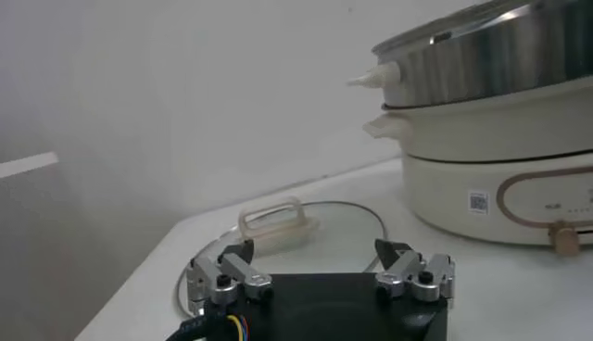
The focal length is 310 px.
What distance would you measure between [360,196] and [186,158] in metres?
0.395

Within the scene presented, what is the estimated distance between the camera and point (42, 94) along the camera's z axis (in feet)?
2.063

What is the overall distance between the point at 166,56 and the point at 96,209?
38.7cm

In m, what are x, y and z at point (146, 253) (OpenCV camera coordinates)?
(-0.370, 0.193, 0.732)

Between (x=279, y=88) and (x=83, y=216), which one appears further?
(x=83, y=216)

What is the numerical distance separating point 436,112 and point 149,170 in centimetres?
61.2

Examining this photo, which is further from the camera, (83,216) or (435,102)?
(83,216)

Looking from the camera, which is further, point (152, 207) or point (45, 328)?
point (45, 328)

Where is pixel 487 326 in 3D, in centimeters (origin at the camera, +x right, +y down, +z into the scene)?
(13.8, 11.2, 22.1)

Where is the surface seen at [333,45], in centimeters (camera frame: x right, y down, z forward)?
(7.0, -26.4, 62.9)

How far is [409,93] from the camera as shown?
0.310 metres

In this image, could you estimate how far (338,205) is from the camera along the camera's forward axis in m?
0.512

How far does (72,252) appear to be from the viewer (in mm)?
724

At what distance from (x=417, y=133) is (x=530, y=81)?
4.23 inches

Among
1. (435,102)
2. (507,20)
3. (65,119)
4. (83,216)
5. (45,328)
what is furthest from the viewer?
(45,328)

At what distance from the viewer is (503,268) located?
269 millimetres

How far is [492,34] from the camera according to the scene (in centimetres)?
23.3

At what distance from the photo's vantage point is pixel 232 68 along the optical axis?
2.074 feet

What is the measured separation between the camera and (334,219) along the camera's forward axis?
1.528ft

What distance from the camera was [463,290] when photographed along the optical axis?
259mm

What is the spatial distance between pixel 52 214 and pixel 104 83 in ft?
1.091

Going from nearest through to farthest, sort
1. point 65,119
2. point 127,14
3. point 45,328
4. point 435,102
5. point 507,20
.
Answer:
point 507,20, point 435,102, point 127,14, point 65,119, point 45,328

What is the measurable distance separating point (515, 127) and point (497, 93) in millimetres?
32
